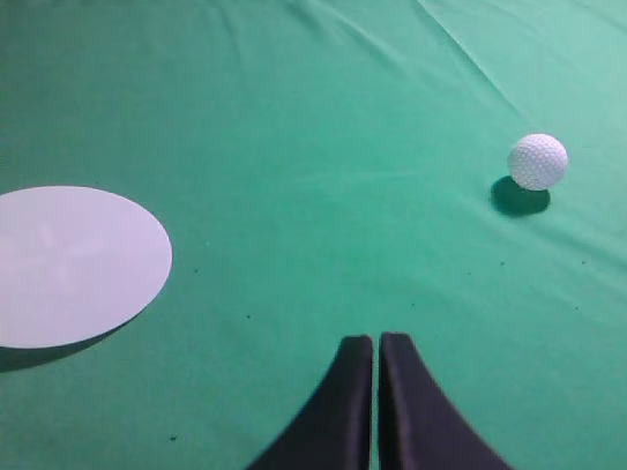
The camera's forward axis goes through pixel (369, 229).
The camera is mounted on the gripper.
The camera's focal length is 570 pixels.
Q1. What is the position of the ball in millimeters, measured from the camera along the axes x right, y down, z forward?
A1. (113, -46, 385)

